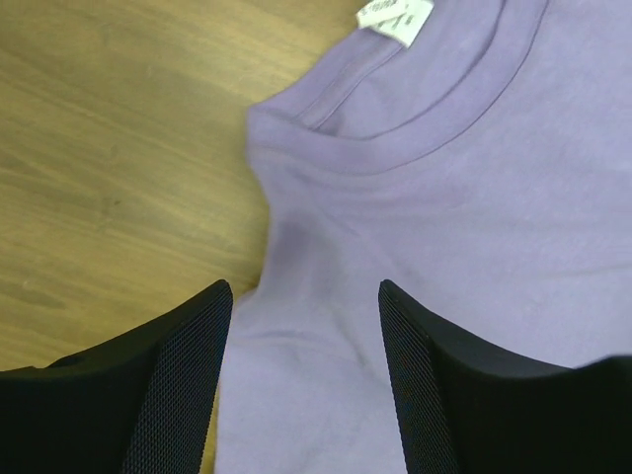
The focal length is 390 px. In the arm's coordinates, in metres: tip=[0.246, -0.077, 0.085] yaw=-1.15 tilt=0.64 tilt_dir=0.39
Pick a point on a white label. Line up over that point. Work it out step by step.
White label: pixel (376, 14)
Spot straight below the gripper: (306, 238)
Gap right in the image ≈ 0.037 m
Gap up in the image ≈ 0.115 m
Image right, in the arm's axes = (cos(yaw), sin(yaw)) = (cos(-1.15), sin(-1.15)) = (0.408, -0.913)
Image up, in the arm's axes = (-sin(yaw), cos(yaw)) = (0.913, 0.408)
Move = gap right × image right + gap up × image up = 0.037 × (0.408, -0.913) + 0.115 × (0.913, 0.408) = (0.120, 0.013) m
Target = tip + move = (0.246, -0.077) + (0.120, 0.013) = (0.366, -0.064) m
Length of the move = √(0.120² + 0.013²) = 0.121 m
Lined up already (within 0.02 m)? 0.121 ≥ 0.02, so no
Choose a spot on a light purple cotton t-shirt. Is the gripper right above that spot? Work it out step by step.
Light purple cotton t-shirt: pixel (455, 167)
Spot straight below the gripper: (306, 238)
Gap right in the image ≈ 0.083 m
Gap up in the image ≈ 0.039 m
Image right, in the arm's axes = (cos(yaw), sin(yaw)) = (cos(-1.15), sin(-1.15)) = (0.408, -0.913)
Image up, in the arm's axes = (-sin(yaw), cos(yaw)) = (0.913, 0.408)
Move = gap right × image right + gap up × image up = 0.083 × (0.408, -0.913) + 0.039 × (0.913, 0.408) = (0.069, -0.060) m
Target = tip + move = (0.246, -0.077) + (0.069, -0.060) = (0.315, -0.137) m
Length of the move = √(0.069² + (-0.060)²) = 0.091 m
Lined up (within 0.02 m)? 0.091 ≥ 0.02, so no
